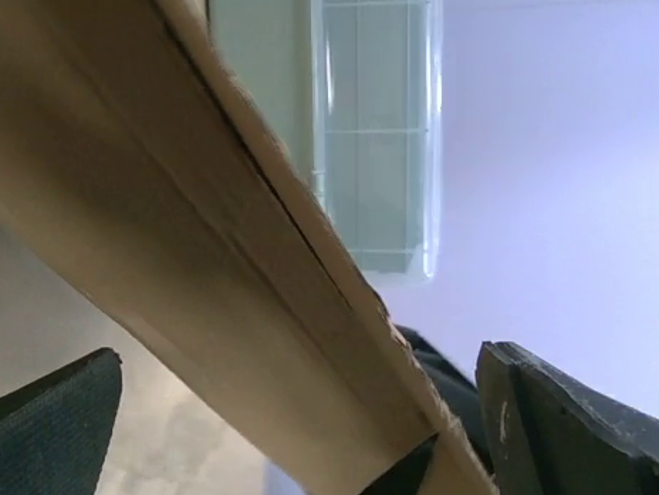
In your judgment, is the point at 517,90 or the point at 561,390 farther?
the point at 517,90

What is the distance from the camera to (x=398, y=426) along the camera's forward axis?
10.08 inches

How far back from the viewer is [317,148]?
54.8 cm

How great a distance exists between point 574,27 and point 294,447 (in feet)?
2.742

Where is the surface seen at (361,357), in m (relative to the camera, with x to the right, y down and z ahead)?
(0.012, 0.041, 0.226)

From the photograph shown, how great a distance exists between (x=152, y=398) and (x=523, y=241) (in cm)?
56.1

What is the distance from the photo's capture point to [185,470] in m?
0.547

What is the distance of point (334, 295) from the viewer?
0.675ft

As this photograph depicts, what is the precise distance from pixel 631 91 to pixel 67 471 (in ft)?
3.007

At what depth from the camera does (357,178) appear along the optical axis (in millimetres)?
565

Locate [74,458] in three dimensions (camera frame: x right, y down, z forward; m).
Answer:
(-0.051, 0.042, 0.122)

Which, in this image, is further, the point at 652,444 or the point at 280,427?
the point at 280,427

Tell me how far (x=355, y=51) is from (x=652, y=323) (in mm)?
551

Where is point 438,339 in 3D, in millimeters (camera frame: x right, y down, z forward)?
(150, 127, 843)

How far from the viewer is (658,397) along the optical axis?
0.779 meters

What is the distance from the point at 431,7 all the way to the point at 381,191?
16.8cm

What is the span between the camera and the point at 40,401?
0.358 ft

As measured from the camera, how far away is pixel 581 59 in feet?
2.874

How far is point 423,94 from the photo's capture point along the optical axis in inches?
21.34

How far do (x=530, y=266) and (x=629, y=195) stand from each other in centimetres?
16.8

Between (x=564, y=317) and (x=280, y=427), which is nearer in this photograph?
(x=280, y=427)

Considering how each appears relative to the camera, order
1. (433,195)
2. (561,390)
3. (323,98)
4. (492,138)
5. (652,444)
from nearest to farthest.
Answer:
(652,444)
(561,390)
(323,98)
(433,195)
(492,138)

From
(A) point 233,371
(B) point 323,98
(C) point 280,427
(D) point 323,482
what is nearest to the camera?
(A) point 233,371
